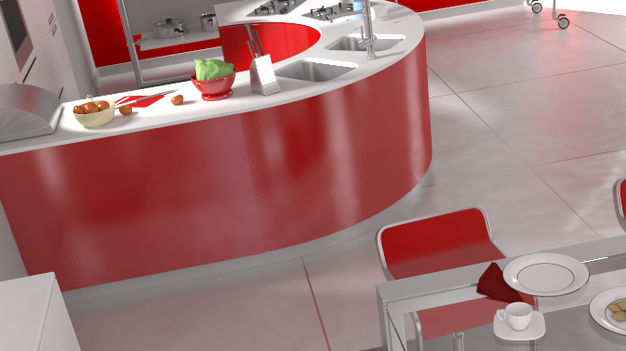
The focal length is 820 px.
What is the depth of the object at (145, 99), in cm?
424.1
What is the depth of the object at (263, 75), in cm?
406.7
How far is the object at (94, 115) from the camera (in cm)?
399.2
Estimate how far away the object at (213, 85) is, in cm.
411.9
